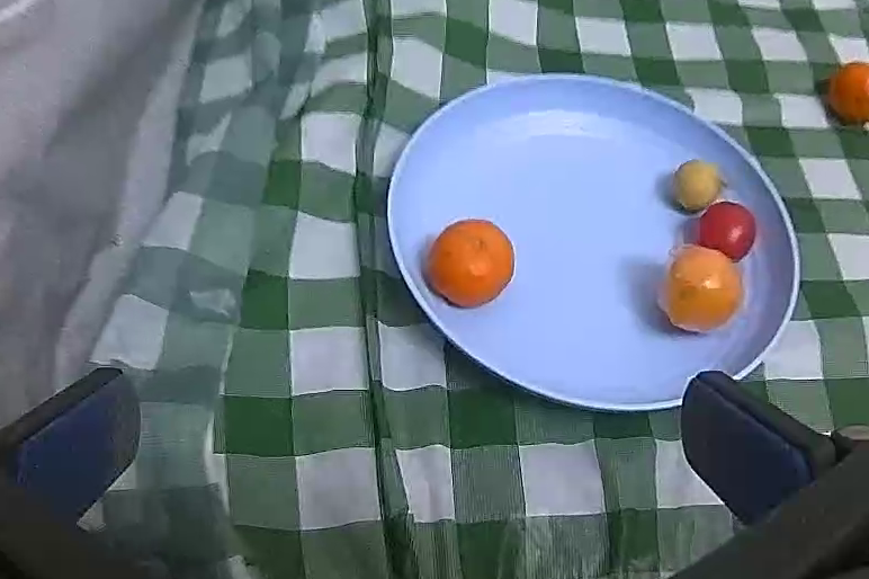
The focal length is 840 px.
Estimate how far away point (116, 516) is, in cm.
25.6
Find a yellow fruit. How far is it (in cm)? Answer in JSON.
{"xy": [696, 185], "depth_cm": 39.9}
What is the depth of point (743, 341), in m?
0.346
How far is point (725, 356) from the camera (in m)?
0.343
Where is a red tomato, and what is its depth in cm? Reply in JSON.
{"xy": [727, 230], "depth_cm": 37.6}
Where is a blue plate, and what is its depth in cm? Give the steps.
Pixel: (553, 145)
Edges: (414, 133), (767, 349)
Span in the image = √((767 − 414)² + (349 − 133)²) = 414 px
Actual span ≈ 19.3 cm
Distance from the camera = focal length × actual span ÷ span in the image = 840 × 19.3 ÷ 414 = 39.2 cm
